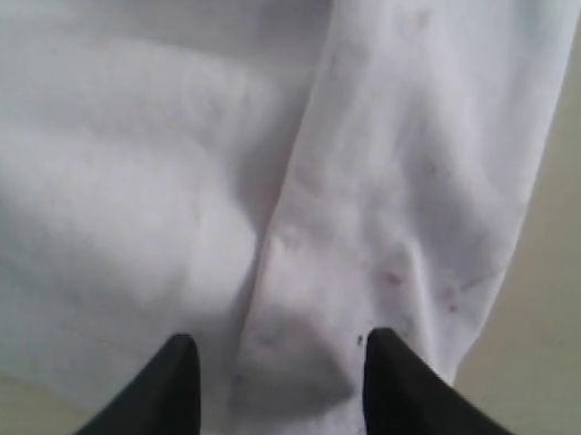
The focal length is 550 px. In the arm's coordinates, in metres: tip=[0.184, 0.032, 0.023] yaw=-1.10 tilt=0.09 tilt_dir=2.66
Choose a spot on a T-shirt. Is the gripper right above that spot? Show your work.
T-shirt: pixel (305, 371)
Where the gripper would land: (292, 322)
Offset right in the picture ≈ 0.003 m
Offset up in the picture ≈ -0.014 m
Picture right, in the arm's axes = (cos(yaw), sin(yaw)) = (cos(-1.10), sin(-1.10)) = (0.454, -0.891)
Picture up, in the arm's axes = (-sin(yaw), cos(yaw)) = (0.891, 0.454)
Move = offset right * picture right + offset up * picture up = 0.003 * (0.454, -0.891) + (-0.014) * (0.891, 0.454) = (-0.011, -0.009) m
Target = tip + move = (0.184, 0.032) + (-0.011, -0.009) = (0.173, 0.023) m
Length of the move = sqrt((-0.011)^2 + (-0.009)^2) = 0.014 m
Lined up (within 0.02 m)? 0.014 < 0.02, so yes
